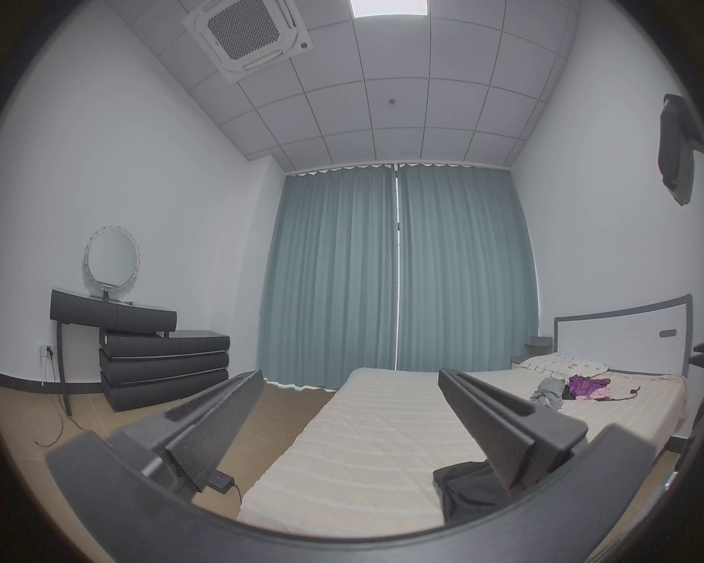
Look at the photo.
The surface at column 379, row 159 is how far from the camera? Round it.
It's about 231 cm away.
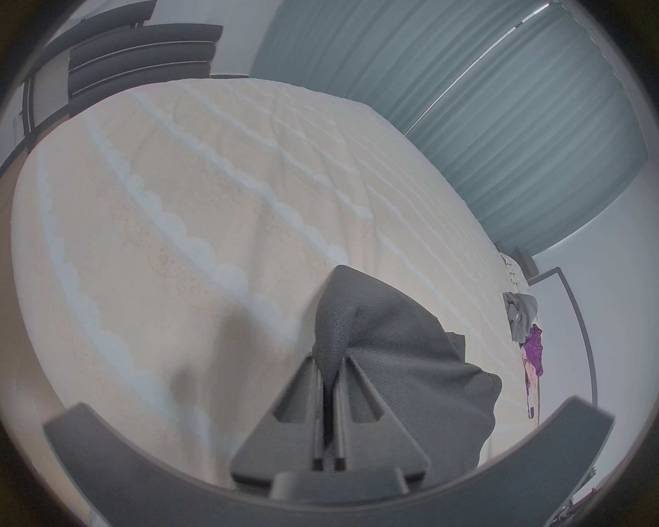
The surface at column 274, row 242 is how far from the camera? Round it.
It's about 13 cm away.
